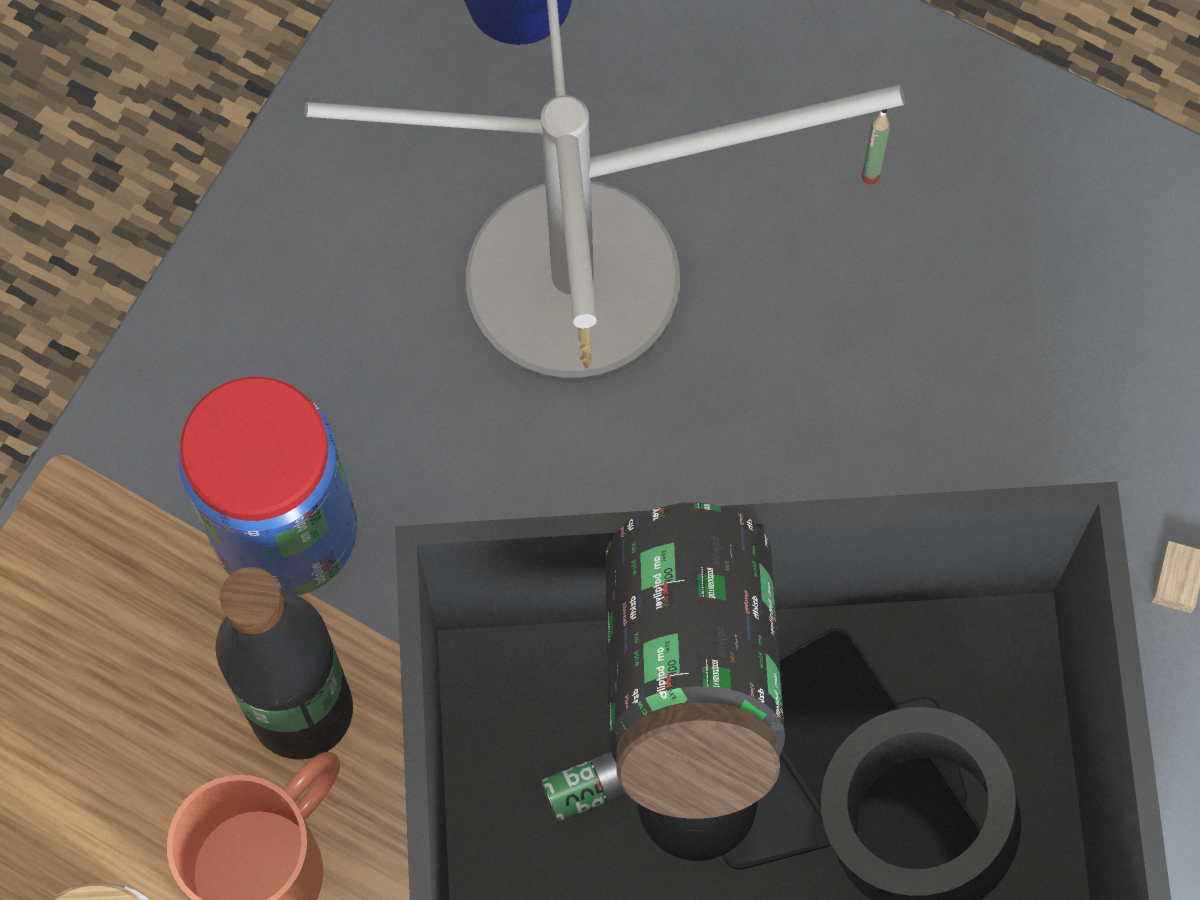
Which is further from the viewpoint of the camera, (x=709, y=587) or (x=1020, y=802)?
(x=1020, y=802)

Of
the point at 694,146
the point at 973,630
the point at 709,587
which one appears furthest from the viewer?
the point at 973,630

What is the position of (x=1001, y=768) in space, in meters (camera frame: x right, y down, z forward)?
(0.216, 0.171, 1.505)

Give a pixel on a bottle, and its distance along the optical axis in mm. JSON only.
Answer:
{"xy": [281, 666], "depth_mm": 1450}

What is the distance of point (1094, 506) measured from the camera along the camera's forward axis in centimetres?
147.5

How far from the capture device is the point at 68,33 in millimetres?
2526

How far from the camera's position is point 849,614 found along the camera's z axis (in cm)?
162.4

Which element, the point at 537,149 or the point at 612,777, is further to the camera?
the point at 537,149

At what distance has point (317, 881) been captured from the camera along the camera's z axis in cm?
155.9

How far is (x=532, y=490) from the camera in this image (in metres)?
1.654

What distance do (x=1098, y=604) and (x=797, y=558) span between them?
0.164 meters

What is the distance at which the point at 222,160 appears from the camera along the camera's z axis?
248.3cm

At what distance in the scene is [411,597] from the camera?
4.778 feet

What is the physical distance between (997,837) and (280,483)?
1.397 ft

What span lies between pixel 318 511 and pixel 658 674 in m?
0.249

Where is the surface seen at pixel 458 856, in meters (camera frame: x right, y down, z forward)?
(-0.080, 0.229, 1.580)

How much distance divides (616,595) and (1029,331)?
1.258ft

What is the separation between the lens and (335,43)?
1.752 m
